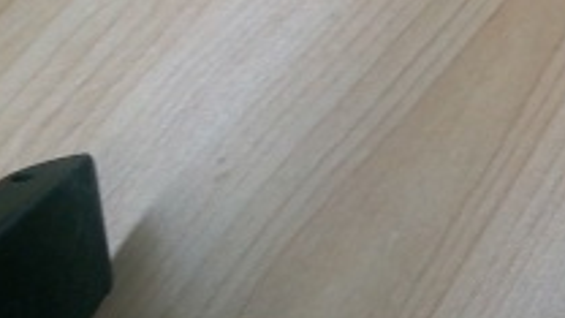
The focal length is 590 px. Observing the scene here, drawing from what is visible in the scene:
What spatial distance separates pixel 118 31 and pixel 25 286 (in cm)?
6.2

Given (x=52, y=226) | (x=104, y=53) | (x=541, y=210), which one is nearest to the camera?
(x=52, y=226)

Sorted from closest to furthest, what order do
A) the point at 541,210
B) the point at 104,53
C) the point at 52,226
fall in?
the point at 52,226 → the point at 541,210 → the point at 104,53

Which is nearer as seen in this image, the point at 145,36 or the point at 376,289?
the point at 376,289

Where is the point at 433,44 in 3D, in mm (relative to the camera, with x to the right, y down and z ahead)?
(29, -21, 110)

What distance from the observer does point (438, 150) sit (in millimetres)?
102

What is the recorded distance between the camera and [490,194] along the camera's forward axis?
9.8 centimetres

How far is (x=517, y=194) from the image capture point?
0.320 feet

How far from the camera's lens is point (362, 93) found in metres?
0.108

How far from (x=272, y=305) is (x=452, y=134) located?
43 mm

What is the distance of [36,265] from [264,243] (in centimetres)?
3.7

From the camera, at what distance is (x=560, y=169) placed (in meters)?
0.099

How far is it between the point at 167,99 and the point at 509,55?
2.52 inches

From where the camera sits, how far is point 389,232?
0.097 metres

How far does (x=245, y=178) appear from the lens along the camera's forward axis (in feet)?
0.340

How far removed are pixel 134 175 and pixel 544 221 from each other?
7.1cm

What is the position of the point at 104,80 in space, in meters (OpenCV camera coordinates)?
(-0.032, -0.014, 0.114)

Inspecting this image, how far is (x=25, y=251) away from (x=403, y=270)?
0.055m

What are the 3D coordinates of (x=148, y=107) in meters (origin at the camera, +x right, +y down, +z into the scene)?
(-0.024, -0.009, 0.111)

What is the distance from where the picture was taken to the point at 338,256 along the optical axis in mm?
97

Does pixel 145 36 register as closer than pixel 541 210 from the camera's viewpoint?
No

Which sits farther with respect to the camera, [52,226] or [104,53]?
[104,53]

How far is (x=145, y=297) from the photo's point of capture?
0.320ft
